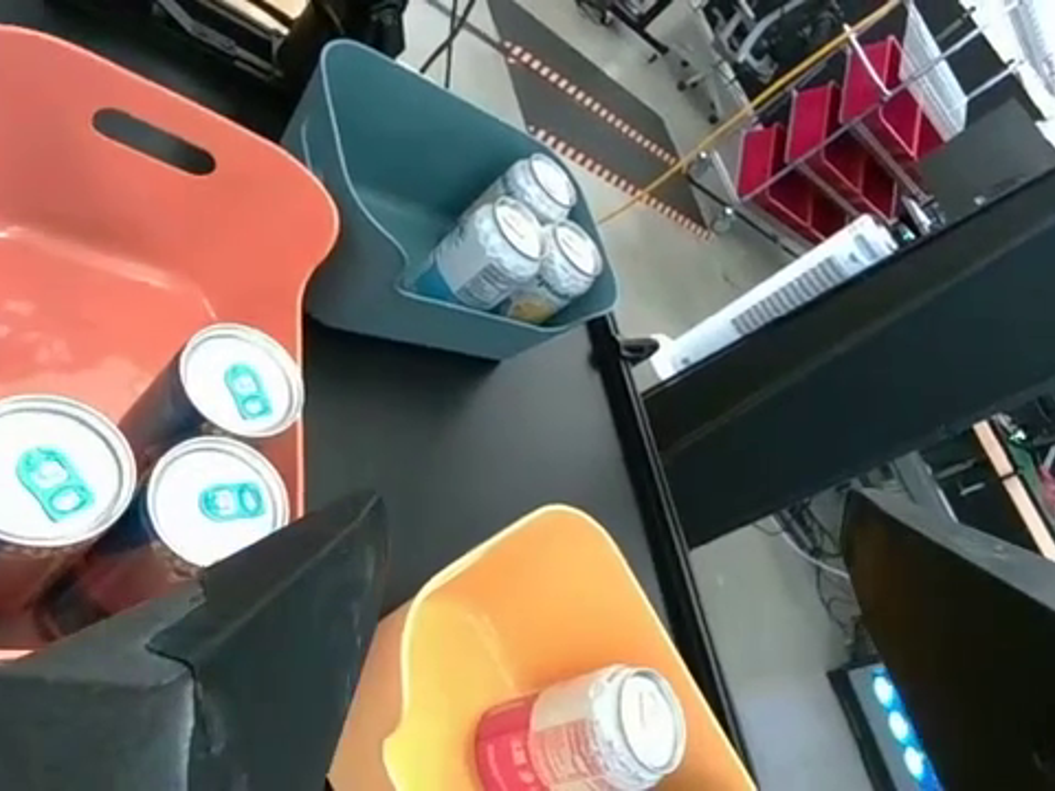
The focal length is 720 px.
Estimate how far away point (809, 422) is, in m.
1.51
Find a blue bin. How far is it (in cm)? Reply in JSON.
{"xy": [407, 152], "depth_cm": 60.2}
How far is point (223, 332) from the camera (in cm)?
29.2
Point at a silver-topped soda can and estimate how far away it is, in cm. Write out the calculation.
Pixel: (484, 262)
Endpoints: (450, 230), (512, 290)
Size in the image = √((512 - 450)² + (290 - 230)²) = 86 px
True size ≈ 6.4 cm
Depth = focal length · true size / size in the image = 720 · 6.4 / 86 = 53.6 cm
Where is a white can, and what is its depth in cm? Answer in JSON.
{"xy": [592, 734], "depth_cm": 37.6}
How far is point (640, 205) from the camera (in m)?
3.41
